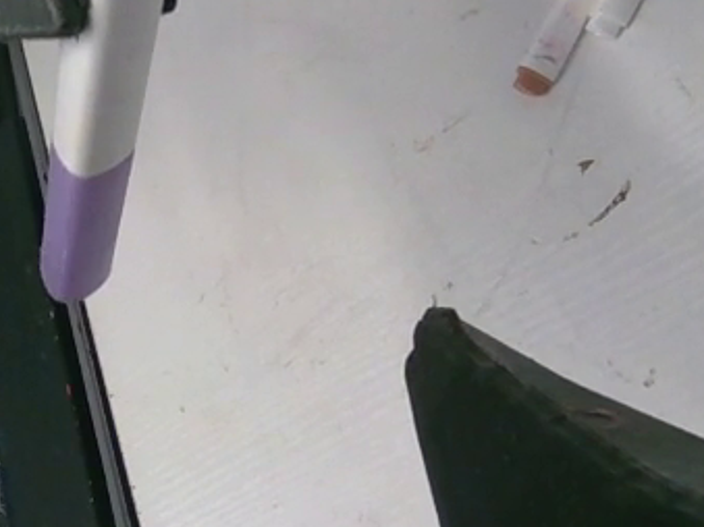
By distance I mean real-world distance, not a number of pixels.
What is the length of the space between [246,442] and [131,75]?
26.7 cm

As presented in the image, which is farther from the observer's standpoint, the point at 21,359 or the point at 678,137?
the point at 21,359

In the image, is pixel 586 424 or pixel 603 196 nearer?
pixel 586 424

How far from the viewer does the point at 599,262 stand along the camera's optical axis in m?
0.303

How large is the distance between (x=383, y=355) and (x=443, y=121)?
3.54 inches

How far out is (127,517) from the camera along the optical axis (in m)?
0.394

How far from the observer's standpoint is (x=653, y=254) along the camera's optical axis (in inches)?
11.62

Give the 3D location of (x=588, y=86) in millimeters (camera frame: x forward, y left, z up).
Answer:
(317, -76, 60)

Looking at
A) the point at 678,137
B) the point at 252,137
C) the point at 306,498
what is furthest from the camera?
the point at 252,137

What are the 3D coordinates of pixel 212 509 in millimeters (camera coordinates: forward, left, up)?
(366, 58, -100)

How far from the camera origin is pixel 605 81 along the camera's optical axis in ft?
1.031

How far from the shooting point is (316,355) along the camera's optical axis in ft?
1.162

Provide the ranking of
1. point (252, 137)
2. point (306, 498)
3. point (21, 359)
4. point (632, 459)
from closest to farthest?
1. point (632, 459)
2. point (306, 498)
3. point (252, 137)
4. point (21, 359)

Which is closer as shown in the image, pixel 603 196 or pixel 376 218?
pixel 603 196

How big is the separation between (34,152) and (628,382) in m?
0.349

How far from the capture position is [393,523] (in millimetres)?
322

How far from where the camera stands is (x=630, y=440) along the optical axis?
98mm

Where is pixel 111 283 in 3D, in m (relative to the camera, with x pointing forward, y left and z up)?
(0.429, 0.119, -0.010)

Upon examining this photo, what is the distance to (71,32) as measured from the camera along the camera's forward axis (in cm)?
10.8

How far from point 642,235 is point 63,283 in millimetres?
205

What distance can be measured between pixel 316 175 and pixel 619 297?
0.130 meters

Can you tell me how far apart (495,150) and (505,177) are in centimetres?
1.1

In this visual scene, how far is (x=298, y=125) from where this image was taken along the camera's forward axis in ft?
1.259
